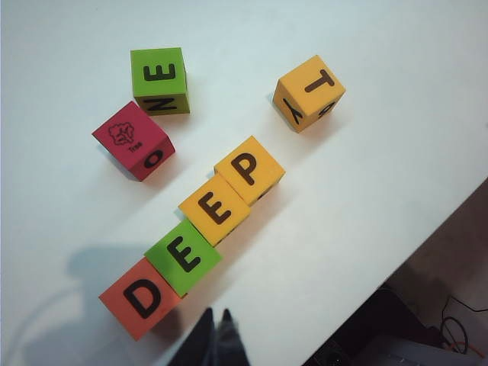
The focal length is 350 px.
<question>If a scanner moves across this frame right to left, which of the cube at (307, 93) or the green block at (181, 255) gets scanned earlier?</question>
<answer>The cube.</answer>
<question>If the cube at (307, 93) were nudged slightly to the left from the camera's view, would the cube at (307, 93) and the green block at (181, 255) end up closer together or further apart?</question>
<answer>Closer together.</answer>
